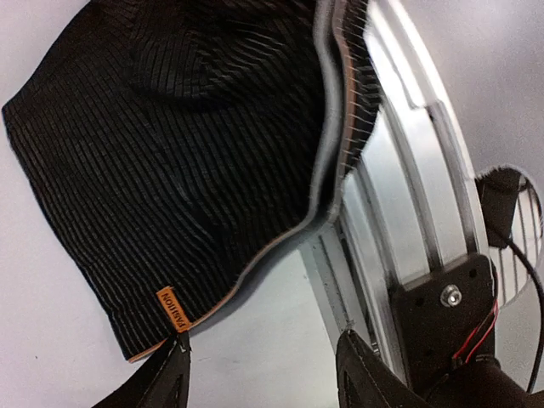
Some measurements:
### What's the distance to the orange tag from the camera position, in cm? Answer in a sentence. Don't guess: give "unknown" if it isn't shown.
I'd estimate 16.2 cm.

